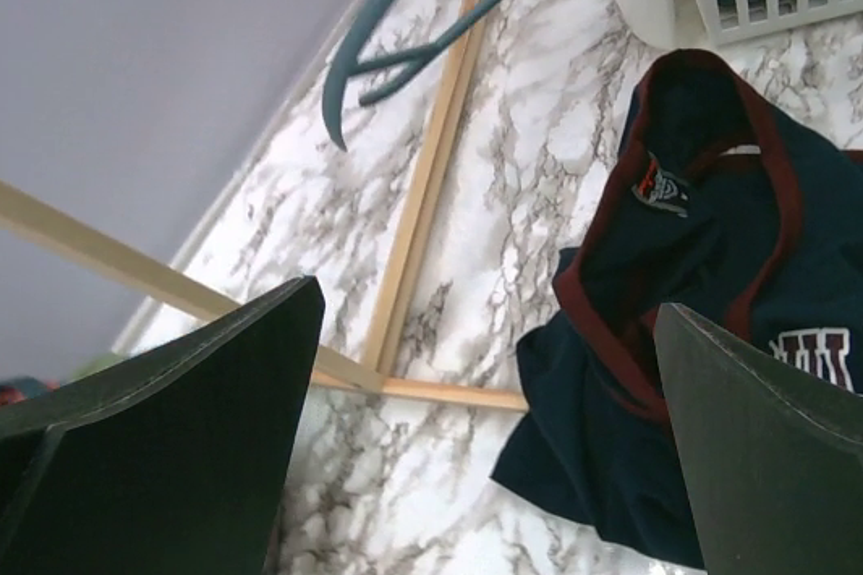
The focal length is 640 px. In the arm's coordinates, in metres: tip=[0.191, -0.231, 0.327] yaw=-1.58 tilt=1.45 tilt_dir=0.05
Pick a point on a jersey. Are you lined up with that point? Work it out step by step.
Jersey: at (836, 258)
Going straight down, the gripper lands at: (697, 514)
Offset right in the picture ≈ 0.107 m
Offset up in the picture ≈ 0.114 m
Picture right, in the arm's axes = (cos(yaw), sin(yaw)) = (cos(-1.58), sin(-1.58)) = (-0.009, -1.000)
Picture up, in the arm's axes = (-sin(yaw), cos(yaw)) = (1.000, -0.009)
Move = offset right × picture right + offset up × picture up = 0.107 × (-0.009, -1.000) + 0.114 × (1.000, -0.009) = (0.113, -0.108) m
Goal = tip + move = (0.191, -0.231) + (0.113, -0.108) = (0.304, -0.339) m
Length of the move = √(0.113² + (-0.108)²) = 0.156 m
Lined up (within 0.02 m)? 0.156 ≥ 0.02, so no
